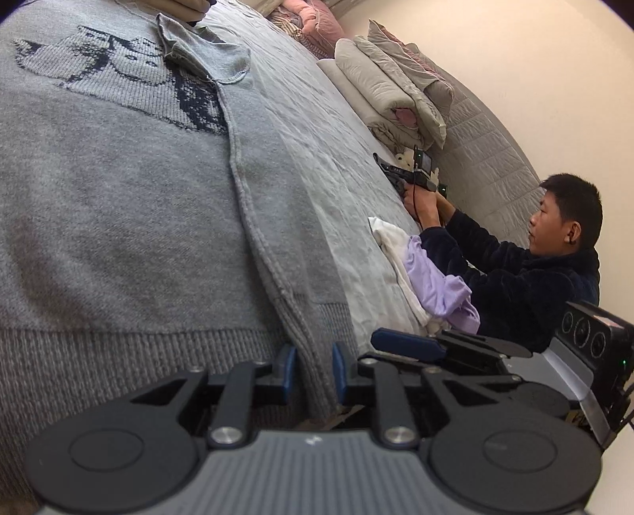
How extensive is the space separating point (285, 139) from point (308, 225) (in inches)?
6.40

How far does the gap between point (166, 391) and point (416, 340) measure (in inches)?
7.14

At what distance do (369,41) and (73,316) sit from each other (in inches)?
70.32

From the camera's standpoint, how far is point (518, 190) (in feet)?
4.11

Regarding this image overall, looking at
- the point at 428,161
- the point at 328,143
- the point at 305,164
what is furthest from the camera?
the point at 428,161

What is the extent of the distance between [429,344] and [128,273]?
20.1cm

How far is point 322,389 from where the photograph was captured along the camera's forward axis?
15.3cm

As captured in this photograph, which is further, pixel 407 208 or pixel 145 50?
pixel 407 208

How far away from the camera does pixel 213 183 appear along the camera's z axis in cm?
18.3

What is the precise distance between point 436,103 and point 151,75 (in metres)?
1.41

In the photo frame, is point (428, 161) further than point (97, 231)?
Yes

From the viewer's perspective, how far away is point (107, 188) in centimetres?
11.5

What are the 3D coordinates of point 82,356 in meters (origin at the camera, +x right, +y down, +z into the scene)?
(-0.081, 0.027, 0.079)

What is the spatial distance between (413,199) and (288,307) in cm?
70.8

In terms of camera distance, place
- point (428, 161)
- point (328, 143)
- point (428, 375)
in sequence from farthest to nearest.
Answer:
point (428, 161) → point (328, 143) → point (428, 375)

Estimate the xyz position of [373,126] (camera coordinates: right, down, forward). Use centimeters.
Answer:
(26.5, -66.1, 115.0)

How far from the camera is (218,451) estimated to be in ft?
0.18

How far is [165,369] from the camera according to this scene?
0.338 feet

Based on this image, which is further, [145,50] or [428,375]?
[145,50]

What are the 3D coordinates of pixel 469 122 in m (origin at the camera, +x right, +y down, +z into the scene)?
(0.930, -0.928, 1.394)

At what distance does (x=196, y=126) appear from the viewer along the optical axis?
0.674 ft

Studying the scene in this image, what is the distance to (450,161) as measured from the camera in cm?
143.0

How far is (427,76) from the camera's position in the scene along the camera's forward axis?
3.595 feet
